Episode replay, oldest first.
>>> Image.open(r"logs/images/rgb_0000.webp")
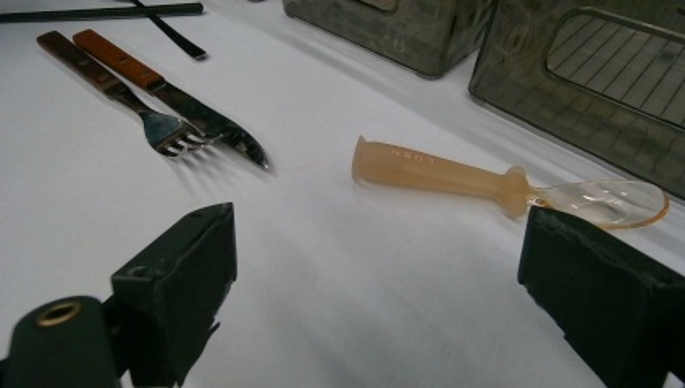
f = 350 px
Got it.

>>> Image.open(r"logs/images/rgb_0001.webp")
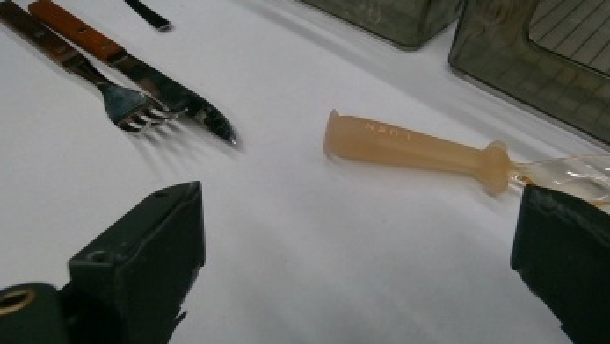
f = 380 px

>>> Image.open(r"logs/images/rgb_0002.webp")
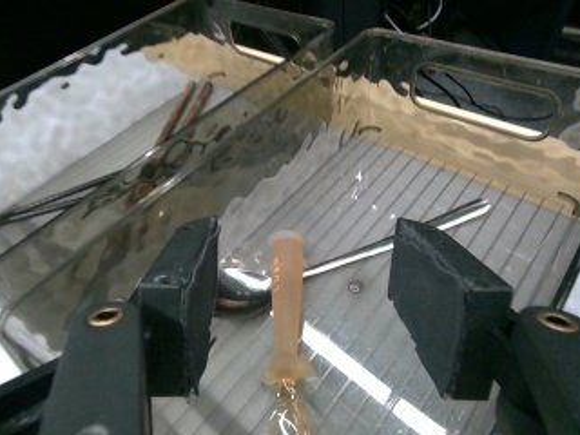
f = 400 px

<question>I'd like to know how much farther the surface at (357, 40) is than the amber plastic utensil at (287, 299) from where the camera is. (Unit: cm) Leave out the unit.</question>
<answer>4.6</answer>
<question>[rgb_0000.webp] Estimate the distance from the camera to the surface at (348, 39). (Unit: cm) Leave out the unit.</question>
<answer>25.0</answer>
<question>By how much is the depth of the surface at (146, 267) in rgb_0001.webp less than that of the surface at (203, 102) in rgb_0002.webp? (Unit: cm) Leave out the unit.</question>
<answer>28.4</answer>
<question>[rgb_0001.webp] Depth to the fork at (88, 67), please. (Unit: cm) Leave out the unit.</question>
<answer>22.0</answer>
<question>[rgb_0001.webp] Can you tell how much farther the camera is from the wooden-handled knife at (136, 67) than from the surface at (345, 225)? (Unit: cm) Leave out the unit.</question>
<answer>6.6</answer>
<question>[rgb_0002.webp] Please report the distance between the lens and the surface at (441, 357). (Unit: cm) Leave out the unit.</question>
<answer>7.9</answer>
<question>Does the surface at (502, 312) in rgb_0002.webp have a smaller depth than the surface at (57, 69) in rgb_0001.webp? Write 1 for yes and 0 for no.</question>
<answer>1</answer>
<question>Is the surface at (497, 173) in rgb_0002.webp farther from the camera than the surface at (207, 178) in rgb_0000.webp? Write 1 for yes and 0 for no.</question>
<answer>1</answer>
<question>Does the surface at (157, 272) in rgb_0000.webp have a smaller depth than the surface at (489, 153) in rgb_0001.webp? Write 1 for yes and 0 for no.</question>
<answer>1</answer>
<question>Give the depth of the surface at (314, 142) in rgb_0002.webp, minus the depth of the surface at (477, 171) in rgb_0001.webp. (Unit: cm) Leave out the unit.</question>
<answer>10.2</answer>
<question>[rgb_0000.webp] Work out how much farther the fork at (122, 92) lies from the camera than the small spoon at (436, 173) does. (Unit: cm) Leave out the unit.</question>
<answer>5.0</answer>
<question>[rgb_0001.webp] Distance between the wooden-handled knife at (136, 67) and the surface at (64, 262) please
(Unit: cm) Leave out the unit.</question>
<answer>11.6</answer>
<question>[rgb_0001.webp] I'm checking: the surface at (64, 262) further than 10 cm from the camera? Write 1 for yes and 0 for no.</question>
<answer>1</answer>
